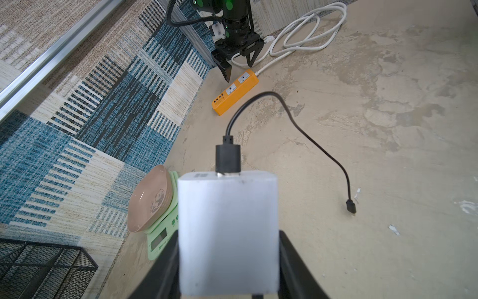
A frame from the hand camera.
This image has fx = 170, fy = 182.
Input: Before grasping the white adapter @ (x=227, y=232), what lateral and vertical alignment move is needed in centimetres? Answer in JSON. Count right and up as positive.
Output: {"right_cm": -0.2, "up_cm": 2.2}
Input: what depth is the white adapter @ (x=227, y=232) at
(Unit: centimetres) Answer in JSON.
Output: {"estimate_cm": 7.5}
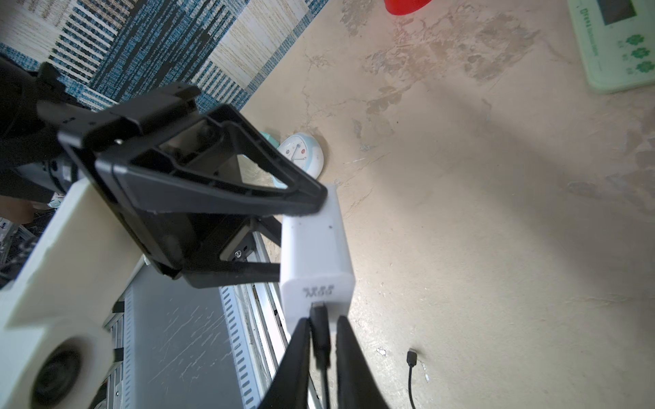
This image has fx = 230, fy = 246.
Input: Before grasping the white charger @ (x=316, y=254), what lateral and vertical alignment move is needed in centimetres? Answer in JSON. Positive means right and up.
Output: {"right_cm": -0.4, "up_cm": 2.8}
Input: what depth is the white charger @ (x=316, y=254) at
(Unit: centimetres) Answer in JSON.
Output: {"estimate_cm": 9.4}
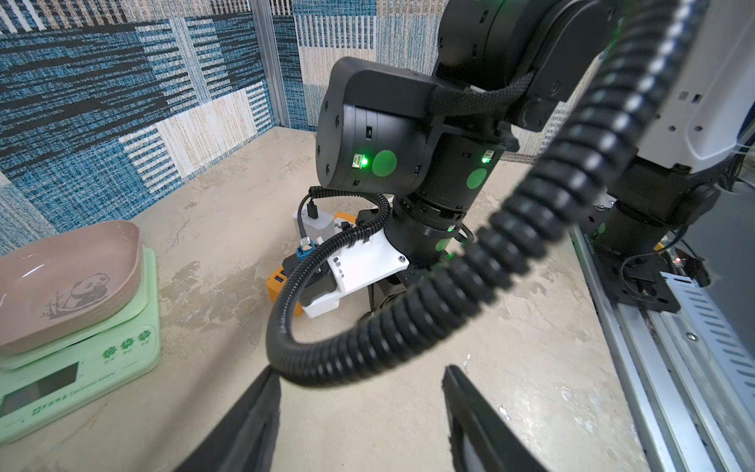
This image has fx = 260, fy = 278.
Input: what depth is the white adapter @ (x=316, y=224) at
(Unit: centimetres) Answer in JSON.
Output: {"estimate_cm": 31.5}
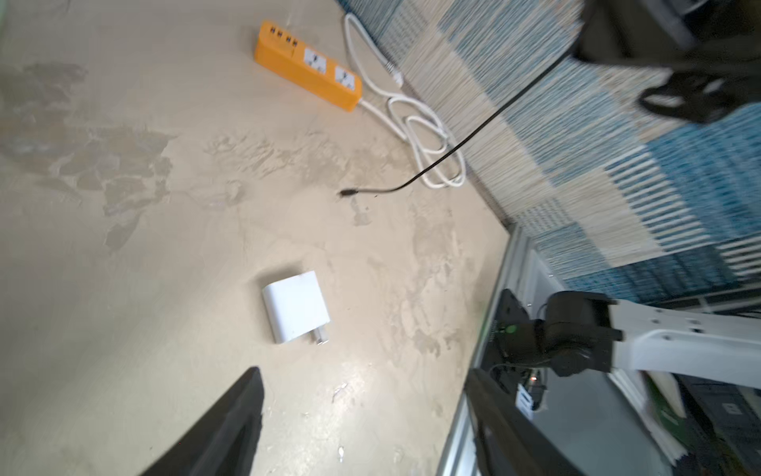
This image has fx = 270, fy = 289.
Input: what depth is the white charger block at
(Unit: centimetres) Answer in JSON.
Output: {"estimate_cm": 25.5}
